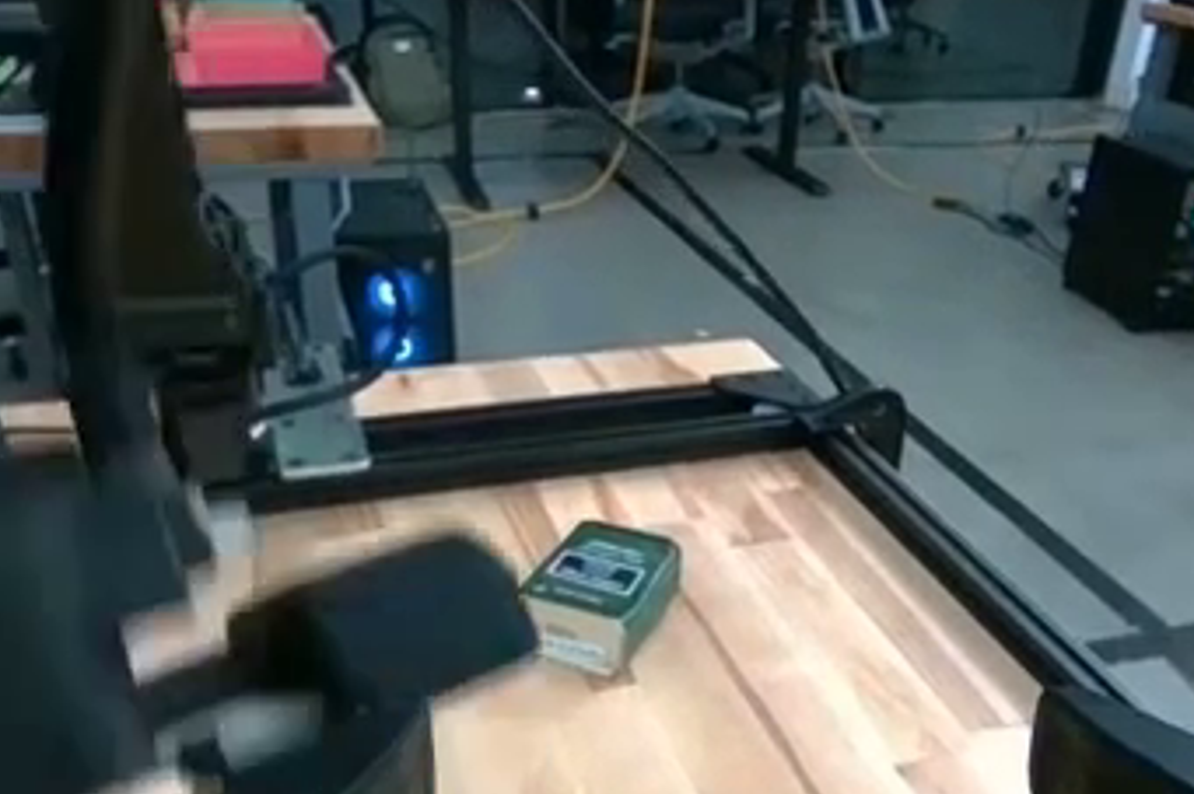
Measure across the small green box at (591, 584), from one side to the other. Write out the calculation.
Actual size ≈ 6.2 cm
Opposite edges: (552, 553), (648, 629)
Size in the image = √((648 − 552)² + (629 − 553)²) = 122 px
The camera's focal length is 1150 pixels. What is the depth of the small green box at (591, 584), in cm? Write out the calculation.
Depth = focal length × actual size ÷ size in the image = 1150 × 6.2 ÷ 122 = 58.4 cm
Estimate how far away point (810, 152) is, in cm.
519.4
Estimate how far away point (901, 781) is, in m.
0.484
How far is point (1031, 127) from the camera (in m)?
5.346
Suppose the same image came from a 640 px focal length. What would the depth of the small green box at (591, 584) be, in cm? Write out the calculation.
Depth = focal length × actual size ÷ size in the image = 640 × 6.2 ÷ 122 = 32.5 cm
